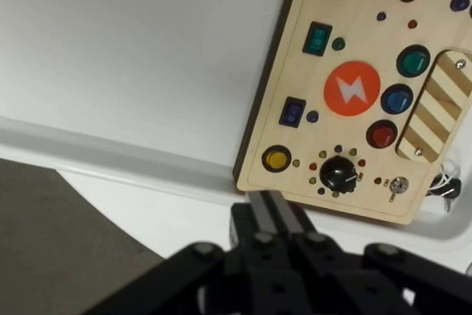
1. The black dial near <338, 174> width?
Approximately 2.8 cm
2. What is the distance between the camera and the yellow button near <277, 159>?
Approximately 33.1 cm
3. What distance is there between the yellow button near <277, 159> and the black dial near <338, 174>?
Approximately 4.9 cm
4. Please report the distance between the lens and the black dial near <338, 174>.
Approximately 32.9 cm
